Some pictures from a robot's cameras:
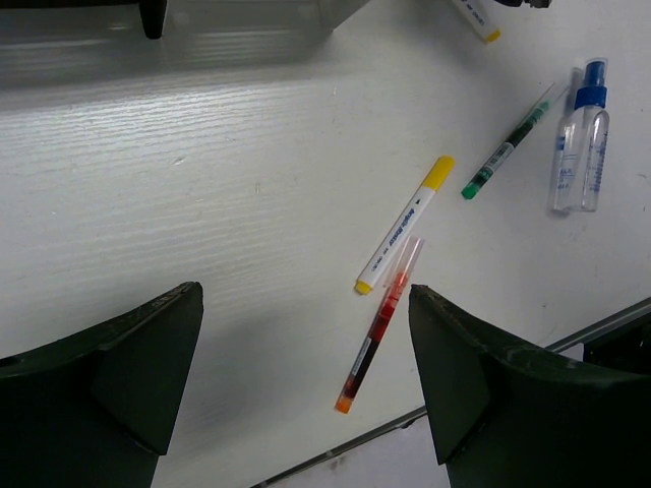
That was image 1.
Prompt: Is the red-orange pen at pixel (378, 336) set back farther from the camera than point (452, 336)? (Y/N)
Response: Y

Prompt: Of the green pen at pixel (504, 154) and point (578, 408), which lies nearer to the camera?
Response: Point (578, 408)

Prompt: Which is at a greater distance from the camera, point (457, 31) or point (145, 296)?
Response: Point (457, 31)

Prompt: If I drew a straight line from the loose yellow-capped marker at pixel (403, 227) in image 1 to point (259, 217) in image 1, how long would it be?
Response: 4 inches

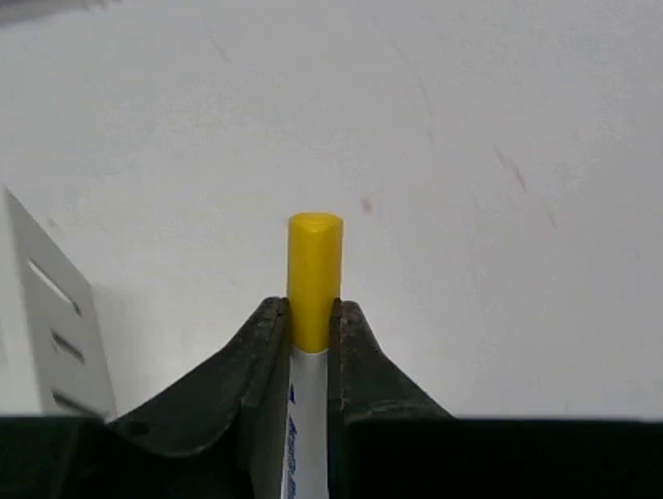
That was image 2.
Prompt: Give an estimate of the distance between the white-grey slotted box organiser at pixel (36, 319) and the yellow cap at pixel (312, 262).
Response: 7 inches

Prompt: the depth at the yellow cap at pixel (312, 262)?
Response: 5 inches

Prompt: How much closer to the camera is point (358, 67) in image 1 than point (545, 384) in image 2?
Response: 5 inches

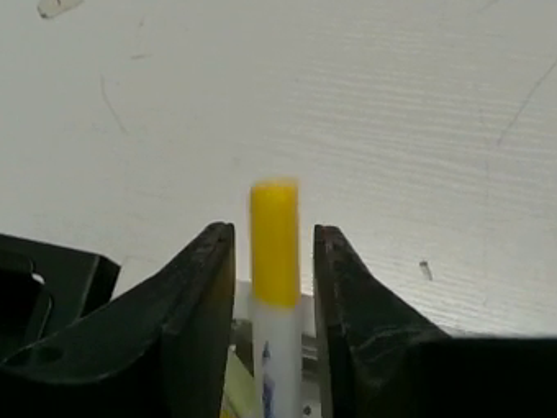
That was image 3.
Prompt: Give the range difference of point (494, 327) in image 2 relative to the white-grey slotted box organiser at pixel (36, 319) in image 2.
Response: 5 inches

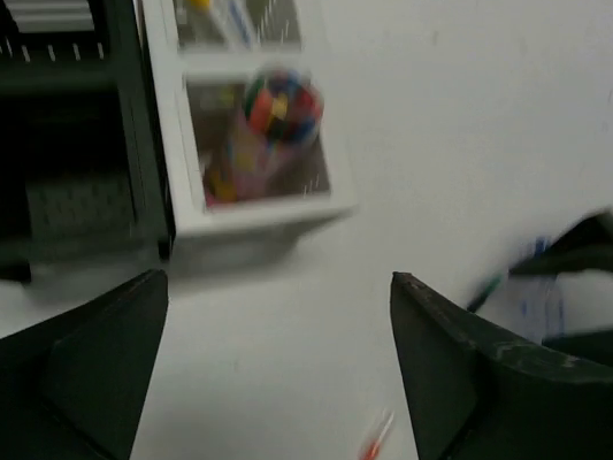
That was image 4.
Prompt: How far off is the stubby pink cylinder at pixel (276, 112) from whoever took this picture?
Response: 9 inches

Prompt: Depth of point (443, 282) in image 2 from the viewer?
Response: 16 inches

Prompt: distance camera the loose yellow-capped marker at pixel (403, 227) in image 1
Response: 11 inches

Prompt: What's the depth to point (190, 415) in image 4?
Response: 13 inches

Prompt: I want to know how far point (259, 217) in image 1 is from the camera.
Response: 10 inches

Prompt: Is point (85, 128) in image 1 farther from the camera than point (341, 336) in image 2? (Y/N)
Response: Y

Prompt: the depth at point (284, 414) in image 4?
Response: 14 inches

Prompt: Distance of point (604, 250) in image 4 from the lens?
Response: 12 inches

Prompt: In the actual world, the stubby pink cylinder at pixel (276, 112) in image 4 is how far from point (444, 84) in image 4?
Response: 11 inches

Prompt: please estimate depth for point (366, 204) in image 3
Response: 13 inches

